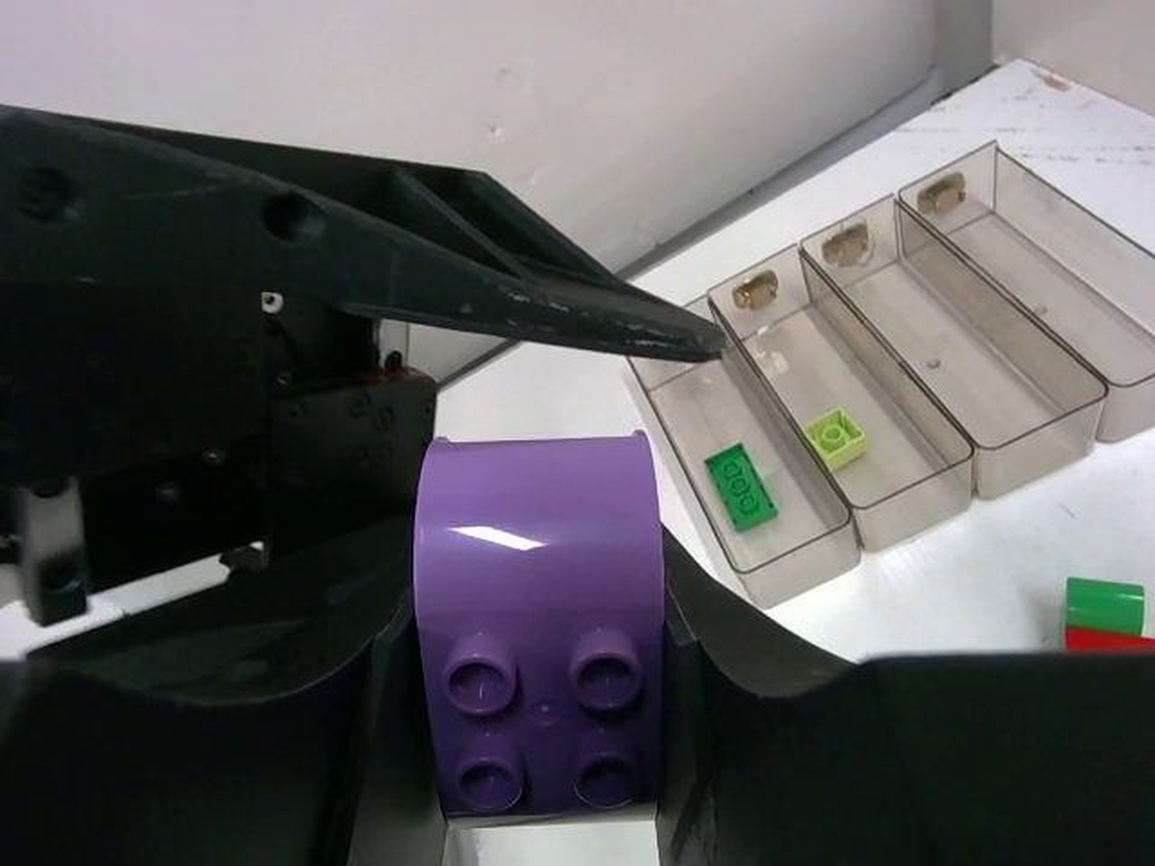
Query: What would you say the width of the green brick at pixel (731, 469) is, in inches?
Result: ~1.2 inches
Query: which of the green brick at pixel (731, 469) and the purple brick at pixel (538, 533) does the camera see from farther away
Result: the green brick
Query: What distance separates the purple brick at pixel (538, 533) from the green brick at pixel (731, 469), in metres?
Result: ~0.439 metres
